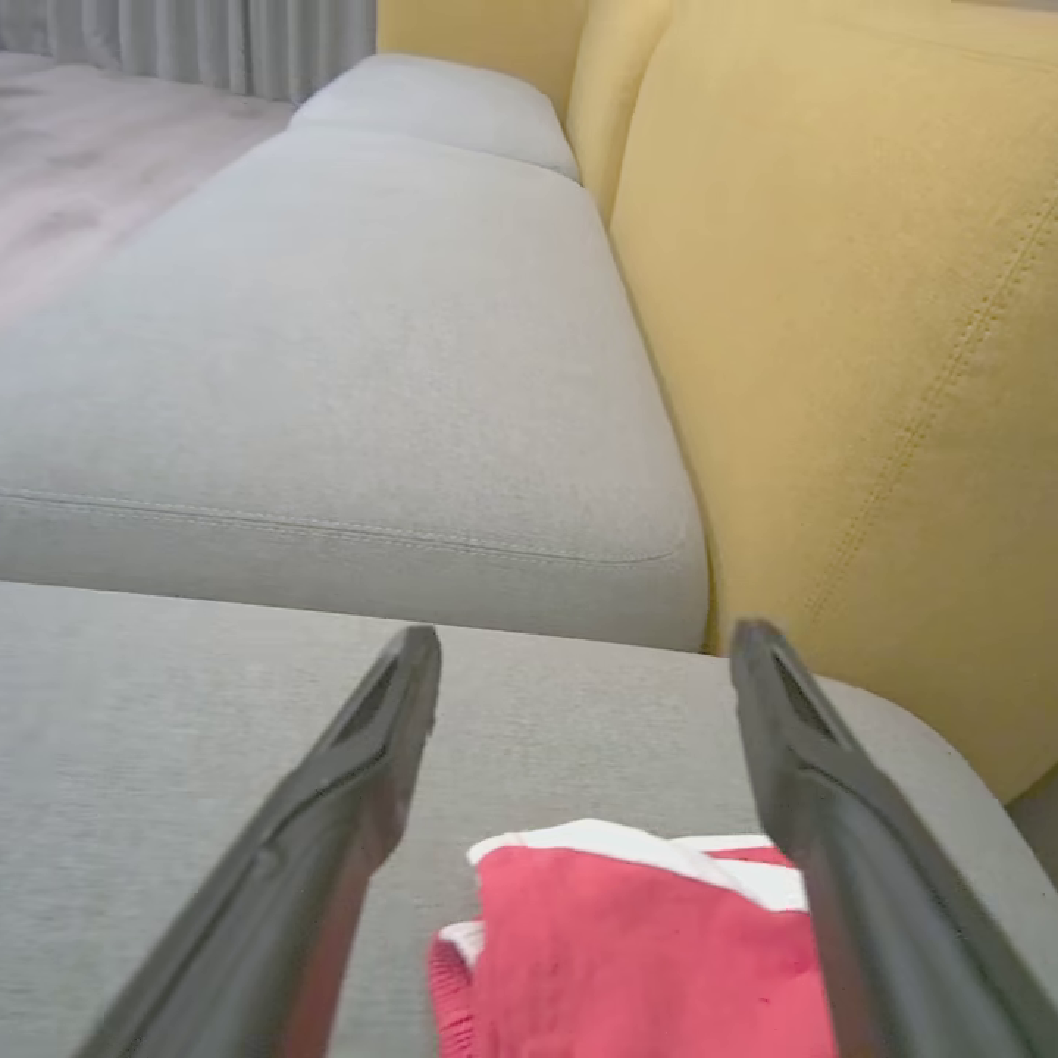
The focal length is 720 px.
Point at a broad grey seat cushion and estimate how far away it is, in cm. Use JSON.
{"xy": [322, 413], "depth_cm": 50.0}
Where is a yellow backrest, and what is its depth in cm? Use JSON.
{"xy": [1041, 259], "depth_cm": 33.5}
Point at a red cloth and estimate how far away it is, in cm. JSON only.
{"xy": [650, 945], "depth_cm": 20.9}
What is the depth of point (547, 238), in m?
0.917
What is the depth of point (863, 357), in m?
0.416
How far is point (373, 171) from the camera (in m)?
0.961
